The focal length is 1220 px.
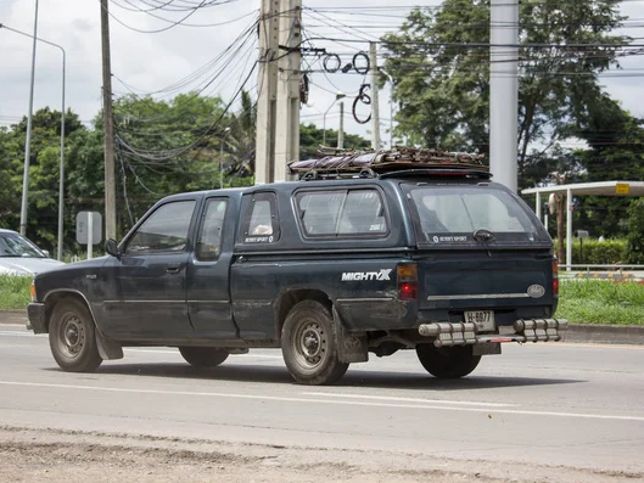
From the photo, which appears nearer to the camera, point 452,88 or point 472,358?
point 472,358

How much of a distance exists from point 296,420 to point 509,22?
18.7m

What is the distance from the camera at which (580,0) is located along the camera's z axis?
59.2 m

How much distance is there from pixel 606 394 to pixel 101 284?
5.25 m

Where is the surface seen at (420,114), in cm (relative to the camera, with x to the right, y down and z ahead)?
(509, -653, 6317)

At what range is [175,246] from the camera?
1201cm

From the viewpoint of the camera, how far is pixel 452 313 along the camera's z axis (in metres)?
10.4

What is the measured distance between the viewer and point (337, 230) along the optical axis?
10782mm

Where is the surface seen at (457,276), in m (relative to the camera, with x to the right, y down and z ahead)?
(1.15, 0.30, 10.38)

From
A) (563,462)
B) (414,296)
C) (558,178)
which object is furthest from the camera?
(558,178)

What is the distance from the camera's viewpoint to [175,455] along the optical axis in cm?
704

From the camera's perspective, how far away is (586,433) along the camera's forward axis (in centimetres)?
776

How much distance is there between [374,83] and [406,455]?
36.0 meters

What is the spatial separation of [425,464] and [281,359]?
25.3 ft

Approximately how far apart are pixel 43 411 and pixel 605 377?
5.52 meters

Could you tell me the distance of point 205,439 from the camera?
7584 millimetres

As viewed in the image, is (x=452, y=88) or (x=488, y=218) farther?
(x=452, y=88)

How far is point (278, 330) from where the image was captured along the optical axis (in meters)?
11.1

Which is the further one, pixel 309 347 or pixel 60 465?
pixel 309 347

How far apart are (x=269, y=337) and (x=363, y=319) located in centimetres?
117

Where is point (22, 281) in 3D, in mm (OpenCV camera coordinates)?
(-5770, 774, 23559)

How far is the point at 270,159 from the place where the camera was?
26.3 meters

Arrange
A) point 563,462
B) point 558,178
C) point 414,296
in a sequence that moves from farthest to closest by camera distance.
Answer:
point 558,178
point 414,296
point 563,462
